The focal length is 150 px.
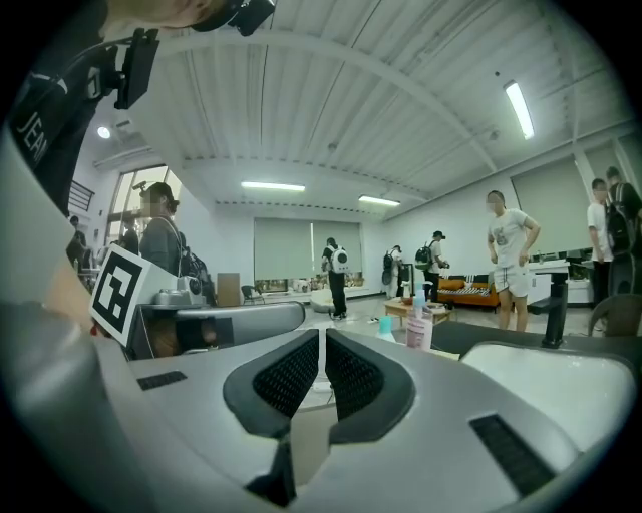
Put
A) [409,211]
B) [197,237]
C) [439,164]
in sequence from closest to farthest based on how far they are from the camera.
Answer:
[439,164]
[197,237]
[409,211]

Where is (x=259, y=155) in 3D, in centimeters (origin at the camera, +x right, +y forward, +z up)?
(-104.0, 210.7, 165.0)

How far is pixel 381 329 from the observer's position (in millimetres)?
267

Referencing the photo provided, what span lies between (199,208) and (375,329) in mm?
4423

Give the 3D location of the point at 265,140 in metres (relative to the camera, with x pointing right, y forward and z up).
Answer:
(-0.835, 1.808, 1.683)

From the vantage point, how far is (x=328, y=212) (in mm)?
4582

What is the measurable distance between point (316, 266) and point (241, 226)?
2.432m

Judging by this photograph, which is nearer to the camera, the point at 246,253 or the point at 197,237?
the point at 197,237

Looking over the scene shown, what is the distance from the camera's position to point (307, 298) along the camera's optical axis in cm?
411.1

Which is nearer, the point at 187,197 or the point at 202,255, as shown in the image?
the point at 187,197

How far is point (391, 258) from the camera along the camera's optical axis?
3.823 meters

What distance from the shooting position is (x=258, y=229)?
13.320 ft

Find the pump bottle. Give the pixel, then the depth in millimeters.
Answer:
(419, 329), 263 millimeters

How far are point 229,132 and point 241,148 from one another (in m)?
0.366

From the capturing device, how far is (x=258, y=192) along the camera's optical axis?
3.305 m

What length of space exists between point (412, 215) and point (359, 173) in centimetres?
234.8

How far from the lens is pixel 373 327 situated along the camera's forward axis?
2.284 m

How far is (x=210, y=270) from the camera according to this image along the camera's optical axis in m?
3.381
